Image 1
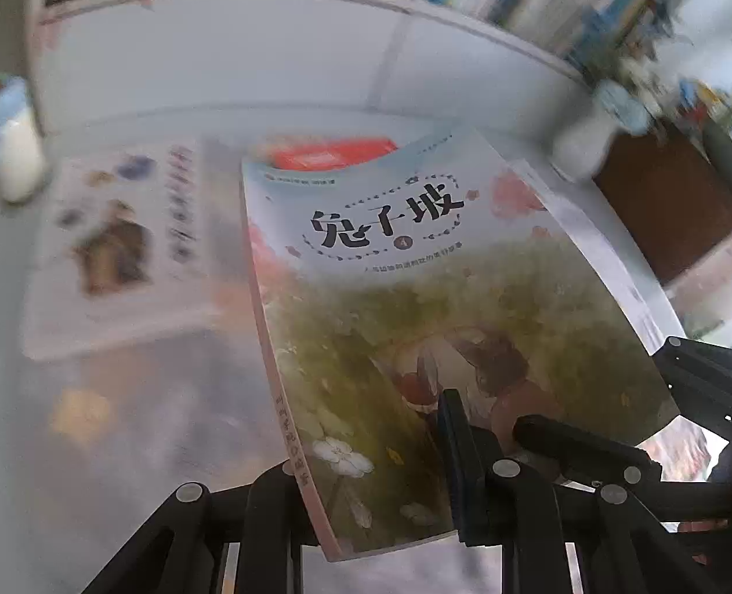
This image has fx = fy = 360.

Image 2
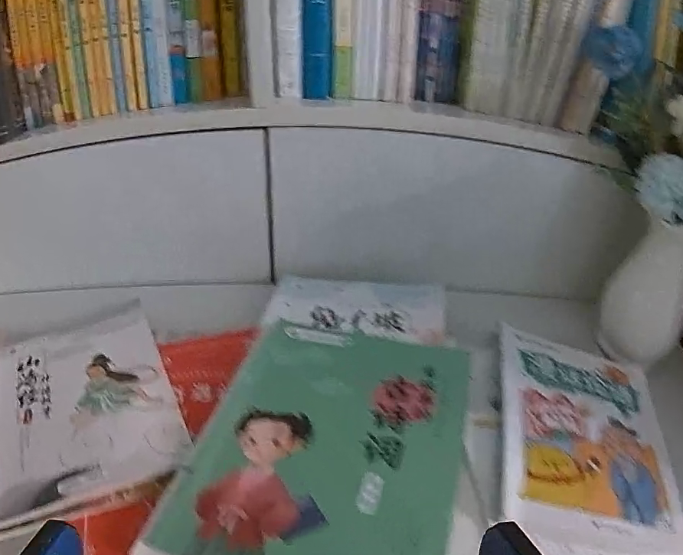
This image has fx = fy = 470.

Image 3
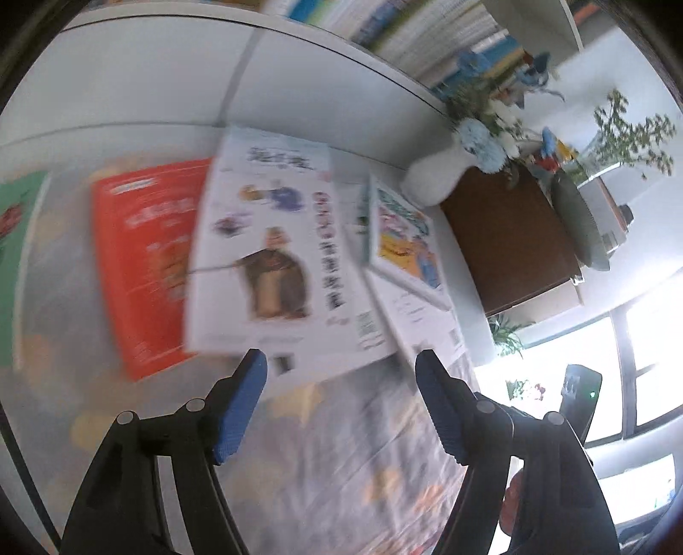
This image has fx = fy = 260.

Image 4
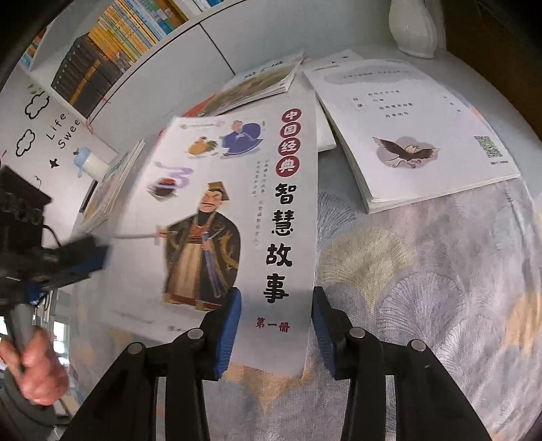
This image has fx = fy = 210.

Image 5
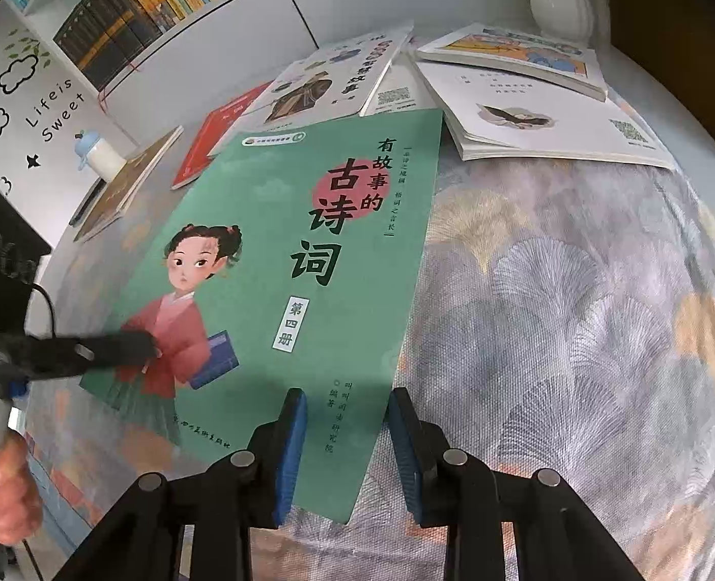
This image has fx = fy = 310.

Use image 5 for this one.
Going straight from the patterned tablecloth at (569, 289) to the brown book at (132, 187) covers four hundred ninety-nine millimetres.
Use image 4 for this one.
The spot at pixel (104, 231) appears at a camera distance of two hundred ninety millimetres.
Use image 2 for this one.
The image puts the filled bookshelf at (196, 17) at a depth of three hundred ninety-nine millimetres.
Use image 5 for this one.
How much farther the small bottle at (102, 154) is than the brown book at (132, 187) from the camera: one hundred six millimetres.
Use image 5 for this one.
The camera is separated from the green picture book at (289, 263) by one hundred forty-nine millimetres.
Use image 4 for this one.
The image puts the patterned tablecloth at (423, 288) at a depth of ninety-four millimetres.
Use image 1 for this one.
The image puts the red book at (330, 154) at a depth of three hundred ninety-eight millimetres.
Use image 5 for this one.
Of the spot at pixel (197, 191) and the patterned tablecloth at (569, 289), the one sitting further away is the spot at pixel (197, 191).
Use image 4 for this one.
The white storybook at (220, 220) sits one hundred forty-eight millimetres from the camera.
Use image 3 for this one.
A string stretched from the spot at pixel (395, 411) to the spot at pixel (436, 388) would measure two hundred twenty-five millimetres.
